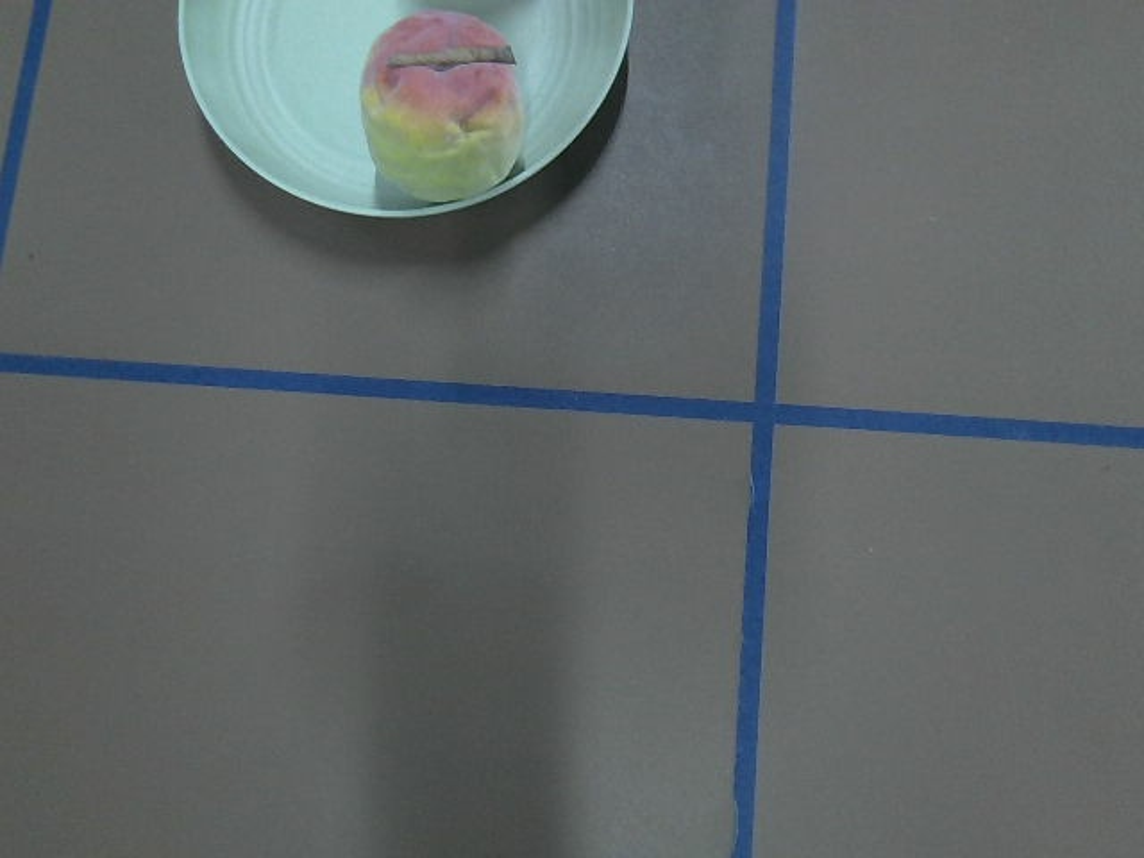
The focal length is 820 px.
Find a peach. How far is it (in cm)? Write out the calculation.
Position in the image: (442, 111)
Edge pixels: (362, 119), (519, 91)
Size in the image = √((519 − 362)² + (119 − 91)²) = 159 px
True size ≈ 7.0 cm
Depth = focal length × true size ÷ size in the image = 820 × 7.0 ÷ 159 = 36.1 cm
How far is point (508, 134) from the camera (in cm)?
36.6
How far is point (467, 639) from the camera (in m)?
0.398
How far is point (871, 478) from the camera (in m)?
0.399
